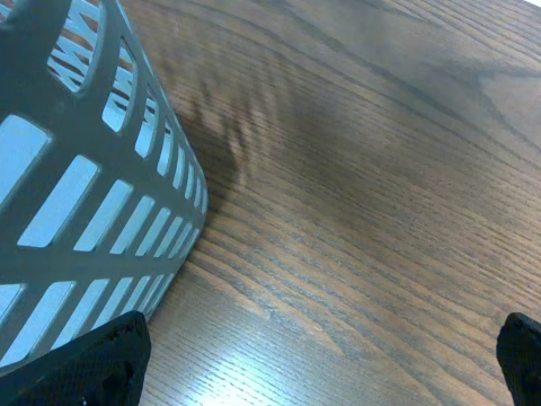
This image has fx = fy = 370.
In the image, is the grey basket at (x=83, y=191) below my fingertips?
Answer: No.
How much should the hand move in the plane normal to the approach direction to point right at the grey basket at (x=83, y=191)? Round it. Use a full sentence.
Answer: To center the grey basket at (x=83, y=191) on the tool axis, the gripper moves 6 cm to the left and 3 cm up.
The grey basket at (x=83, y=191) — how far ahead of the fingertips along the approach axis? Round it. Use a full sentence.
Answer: Projected onto the approach axis, the distance from the fingertips to the grey basket at (x=83, y=191) comes to 2 cm.
